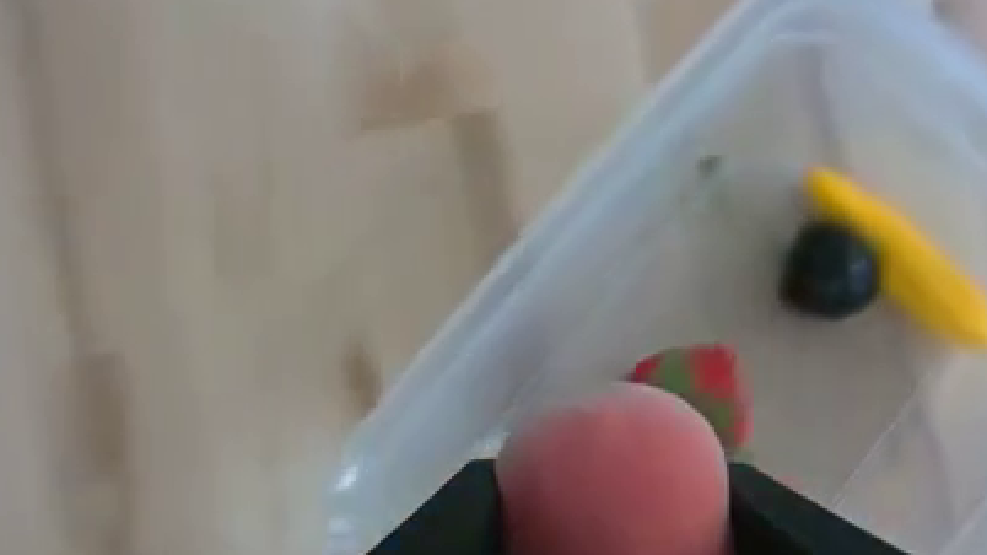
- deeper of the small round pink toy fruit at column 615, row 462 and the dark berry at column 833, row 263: The dark berry.
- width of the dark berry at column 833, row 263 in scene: 2 cm.
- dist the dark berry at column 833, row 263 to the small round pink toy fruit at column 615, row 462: 13 cm.
